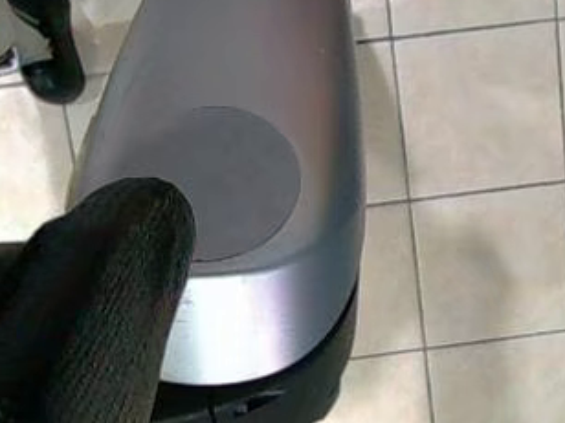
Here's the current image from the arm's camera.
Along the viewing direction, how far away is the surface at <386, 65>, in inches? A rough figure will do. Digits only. 29
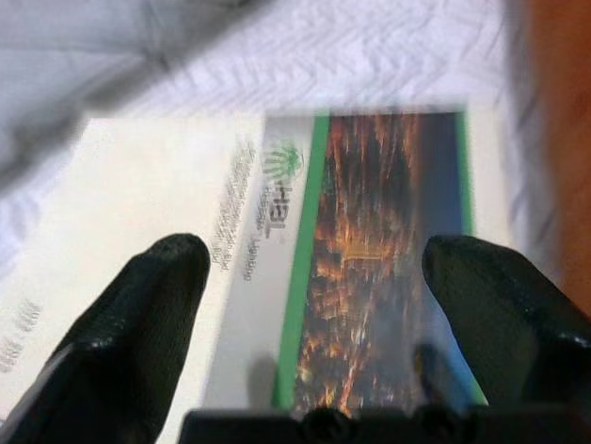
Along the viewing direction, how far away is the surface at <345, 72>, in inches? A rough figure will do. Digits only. 10
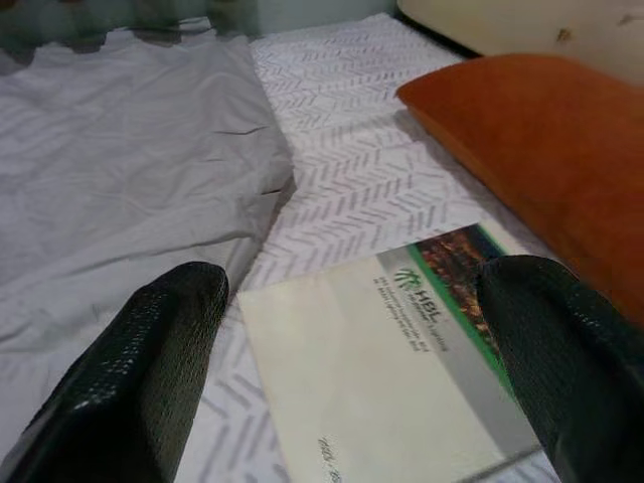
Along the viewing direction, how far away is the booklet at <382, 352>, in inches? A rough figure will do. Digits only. 13
